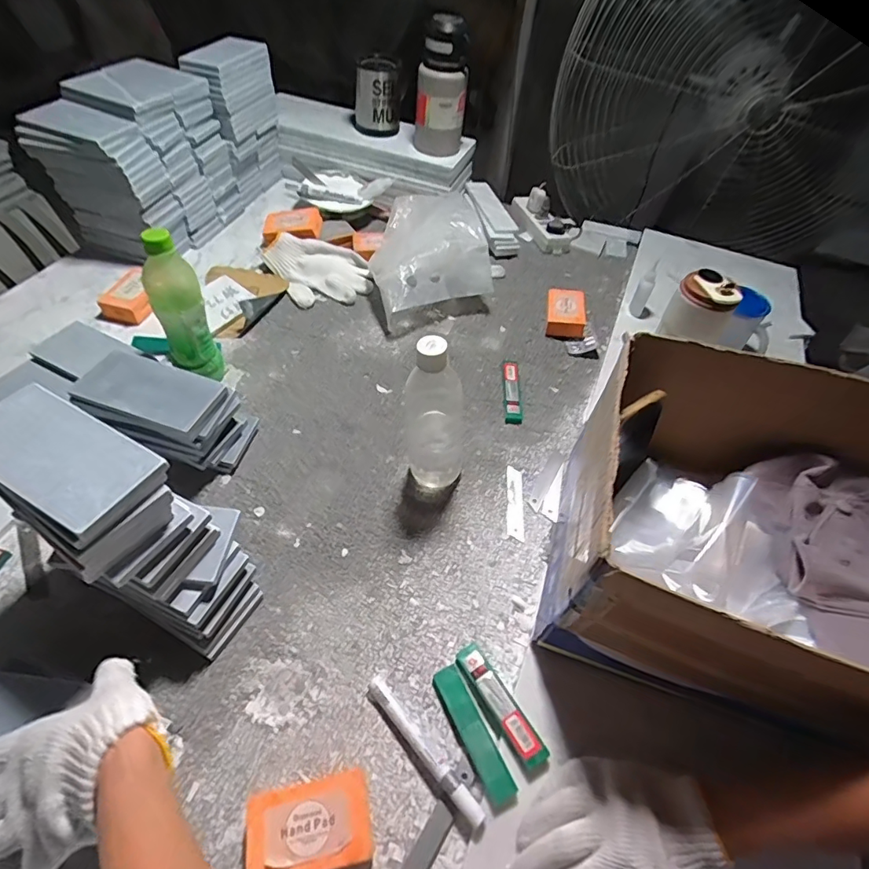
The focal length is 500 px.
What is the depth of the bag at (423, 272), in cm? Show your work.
Opposite edges: (398, 197), (433, 317)
Physical size: about 21.8 cm
Apparent size = sqrt((433 - 398)^2 + (317 - 197)^2) = 125 px
Depth = focal length * physical size / apparent size = 500 * 21.8 / 125 = 87.2 cm
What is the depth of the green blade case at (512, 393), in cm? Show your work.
Opposite edges: (509, 361), (514, 424)
Physical size: about 9.4 cm
Apparent size = sqrt((514 - 509)^2 + (424 - 361)^2) = 63 px
Depth = focal length * physical size / apparent size = 500 * 9.4 / 63 = 74.6 cm
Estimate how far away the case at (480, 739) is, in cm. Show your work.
Opposite edges: (442, 668), (508, 807)
Physical size: about 14.2 cm
Apparent size = sqrt((508 - 442)^2 + (807 - 668)^2) = 154 px
Depth = focal length * physical size / apparent size = 500 * 14.2 / 154 = 46.1 cm
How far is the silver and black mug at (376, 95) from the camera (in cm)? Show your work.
Opposite edges: (379, 54), (375, 136)
Physical size: about 17.5 cm
Apparent size = sqrt((379 - 375)^2 + (136 - 54)^2) = 82 px
Depth = focal length * physical size / apparent size = 500 * 17.5 / 82 = 106.7 cm
